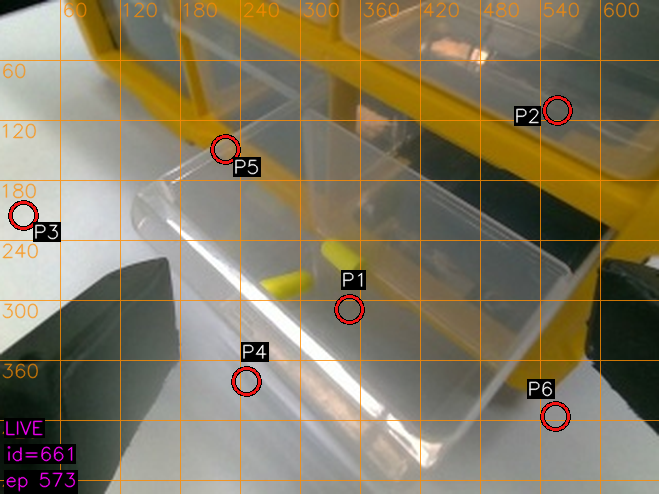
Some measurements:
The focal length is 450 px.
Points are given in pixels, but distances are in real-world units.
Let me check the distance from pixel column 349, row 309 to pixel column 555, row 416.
Approximately 10.7 centimeters
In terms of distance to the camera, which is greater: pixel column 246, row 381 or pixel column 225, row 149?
Pixel column 246, row 381
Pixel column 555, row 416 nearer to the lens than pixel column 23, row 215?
Yes
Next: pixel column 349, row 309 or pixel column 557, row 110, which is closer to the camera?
Pixel column 557, row 110
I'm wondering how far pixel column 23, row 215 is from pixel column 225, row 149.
Approximately 19.0 centimeters
